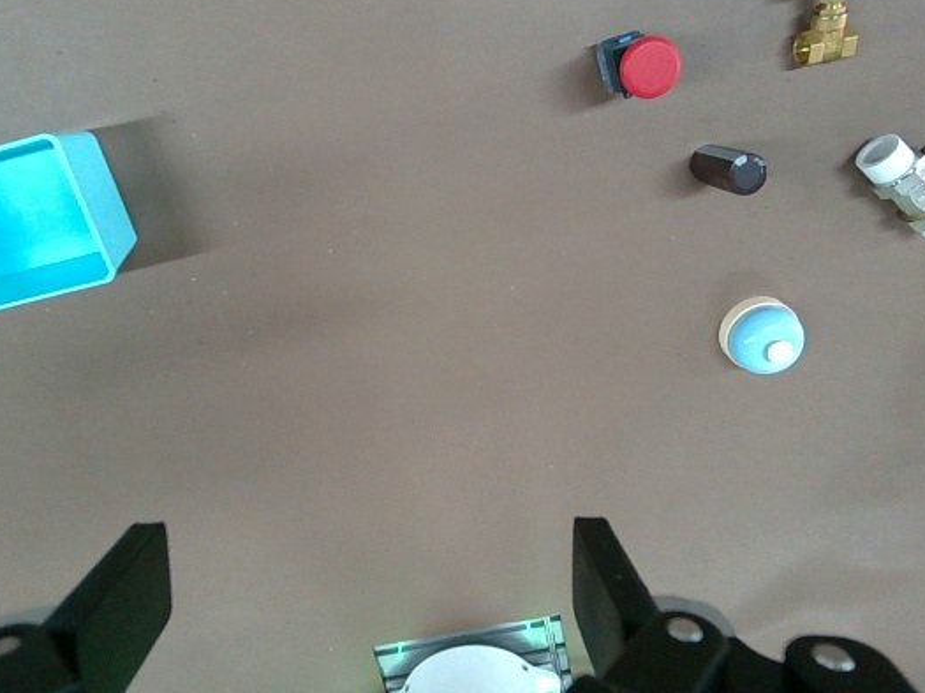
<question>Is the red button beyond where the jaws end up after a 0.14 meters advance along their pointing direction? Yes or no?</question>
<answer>yes</answer>
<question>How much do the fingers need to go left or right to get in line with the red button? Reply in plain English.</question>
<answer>0.159 meters right, roughly.</answer>
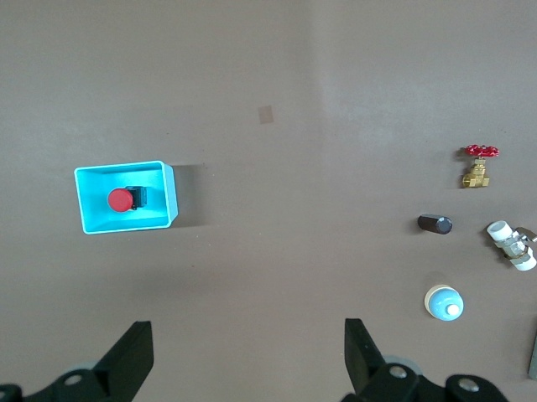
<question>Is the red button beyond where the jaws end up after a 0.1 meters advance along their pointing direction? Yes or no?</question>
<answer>yes</answer>
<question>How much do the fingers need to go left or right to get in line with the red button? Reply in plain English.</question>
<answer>0.228 meters left, roughly.</answer>
